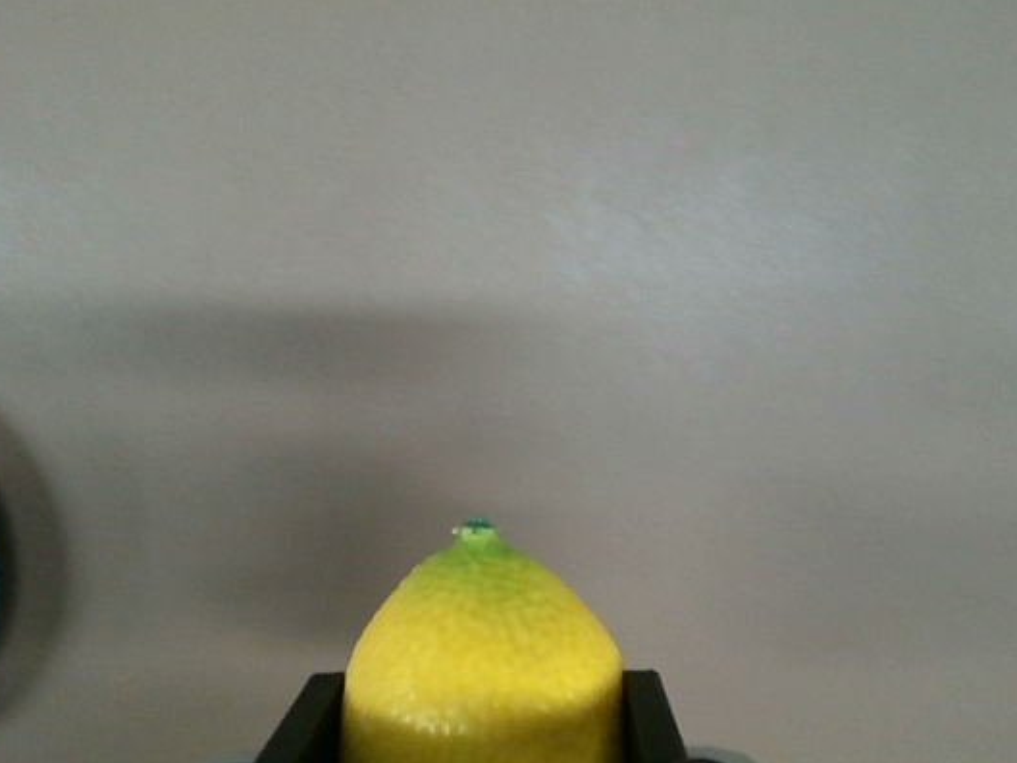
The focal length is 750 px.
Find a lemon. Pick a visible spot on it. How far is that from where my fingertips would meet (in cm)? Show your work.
Where the fingertips would meet: at (485, 700), depth: about 16.4 cm
Lemon: at (480, 710), depth: about 12.7 cm
Ahead = object depth - fingertip depth = 12.7 - 16.4 = -3.7 cm
Right of the fingertips: about 0.2 cm
Down from the fingertips: about -1.2 cm
Distance = sqrt(ahead^2 + right^2 + down^2) = sqrt((-3.7)^2 + 0.2^2 + (-1.2)^2) = 3.9 cm
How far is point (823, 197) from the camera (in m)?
0.31
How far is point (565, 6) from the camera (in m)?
0.29
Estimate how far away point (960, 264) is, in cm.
31.1
